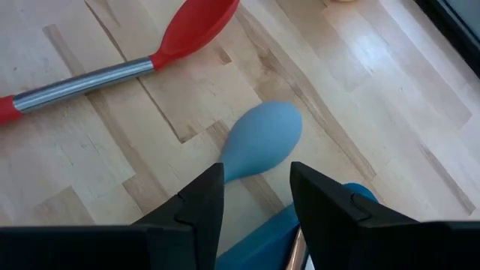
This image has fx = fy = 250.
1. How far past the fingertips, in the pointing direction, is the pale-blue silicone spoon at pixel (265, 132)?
Approx. 11.3 centimeters
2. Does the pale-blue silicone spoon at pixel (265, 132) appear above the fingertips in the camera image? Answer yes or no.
Yes
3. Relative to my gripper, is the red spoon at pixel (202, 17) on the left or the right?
Left
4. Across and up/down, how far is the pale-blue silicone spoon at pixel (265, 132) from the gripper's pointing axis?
1.4 centimeters to the right and 2.1 centimeters down
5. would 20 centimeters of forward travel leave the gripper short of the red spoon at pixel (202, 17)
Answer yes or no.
No
